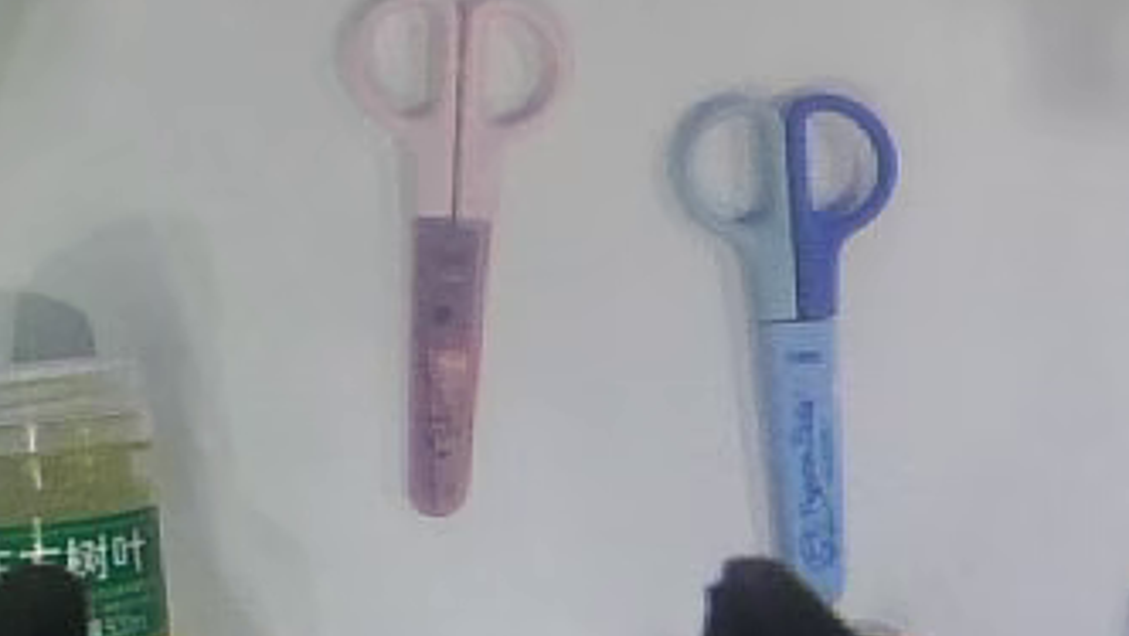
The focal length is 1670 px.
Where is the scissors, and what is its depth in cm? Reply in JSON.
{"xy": [783, 239], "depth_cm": 40.1}
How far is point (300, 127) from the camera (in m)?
0.389
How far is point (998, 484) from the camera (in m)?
0.409
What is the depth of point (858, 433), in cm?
40.4
